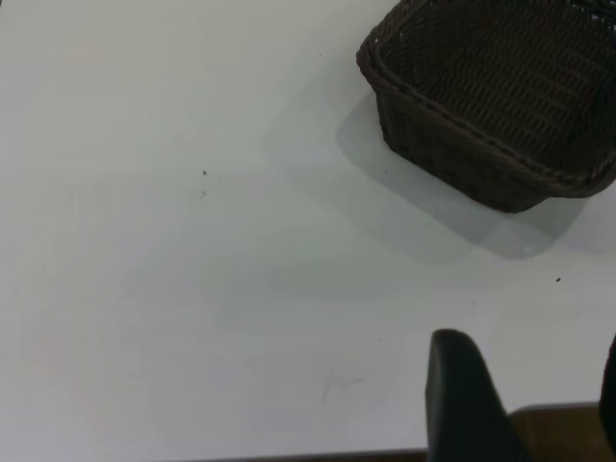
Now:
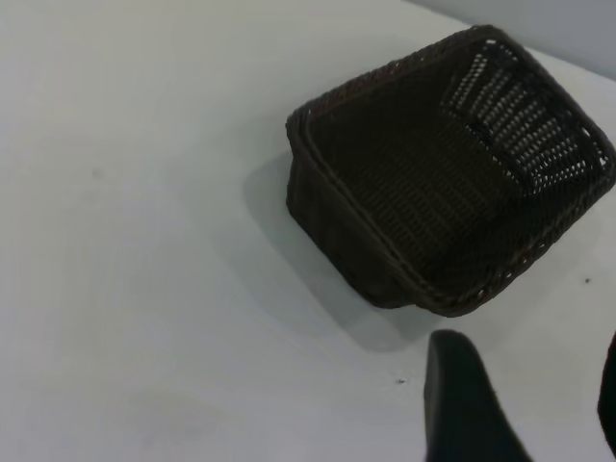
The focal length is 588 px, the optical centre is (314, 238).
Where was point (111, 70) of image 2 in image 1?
[186, 74]
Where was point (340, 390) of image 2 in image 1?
[493, 305]
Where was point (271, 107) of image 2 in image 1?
[341, 52]
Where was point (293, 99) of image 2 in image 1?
[360, 36]
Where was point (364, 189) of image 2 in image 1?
[459, 99]
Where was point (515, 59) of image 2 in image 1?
out of view
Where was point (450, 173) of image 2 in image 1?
[549, 50]
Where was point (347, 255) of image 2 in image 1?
[460, 170]
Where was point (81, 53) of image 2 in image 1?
[155, 68]
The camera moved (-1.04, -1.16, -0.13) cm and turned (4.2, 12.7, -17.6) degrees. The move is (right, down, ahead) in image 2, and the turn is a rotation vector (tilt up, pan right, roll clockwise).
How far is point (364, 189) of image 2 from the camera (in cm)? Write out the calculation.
Match in image 1: (459, 99)
Lens distortion: small
Without the rotation = (459, 99) rotated by (-4.2, -12.7, 17.6) degrees = (354, 176)
Parallax in y = 176 - 189 = -13 px
Pixels from centre = 176 - 238 = -62 px
Depth = (focal length * move down - pixels from centre * move ahead) / parallax = (588 * (-1.16) - (-62) * (-0.13)) / (-13) = (-682.08 - 8.06) / (-13) = -690.14 / (-13) = 53.1 cm
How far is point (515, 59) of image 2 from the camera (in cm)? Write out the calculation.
Match in image 1: out of view, so can't triangulate
Depth ~ 56.3 cm
